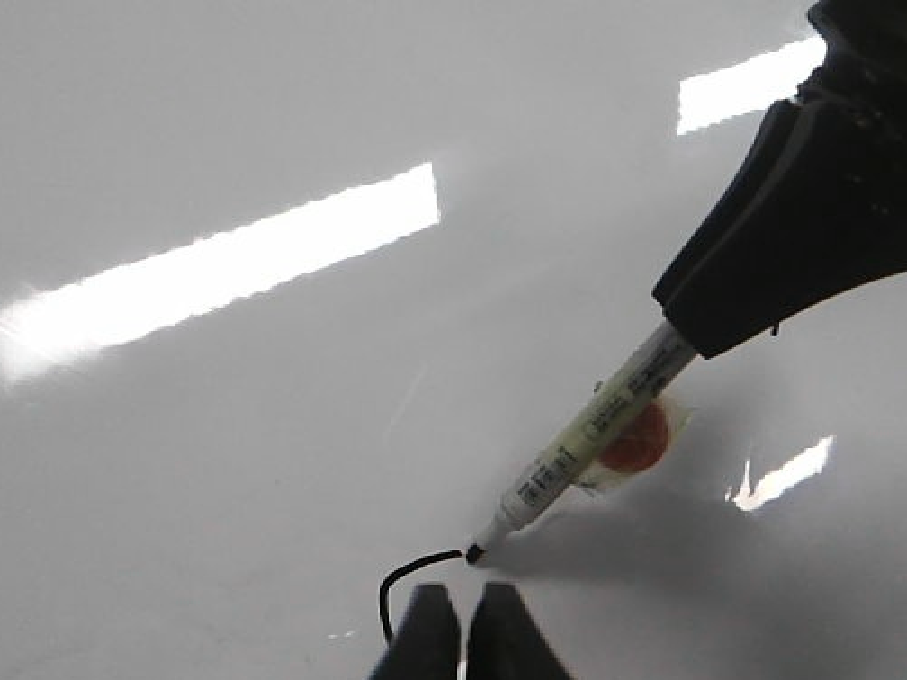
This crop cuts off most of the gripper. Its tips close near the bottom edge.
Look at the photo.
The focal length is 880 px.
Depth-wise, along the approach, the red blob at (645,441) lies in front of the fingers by 16.1 centimeters.
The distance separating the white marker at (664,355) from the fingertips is 16.6 centimeters.
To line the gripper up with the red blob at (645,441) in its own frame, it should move 6.1 centimeters to the right and 4.1 centimeters down.
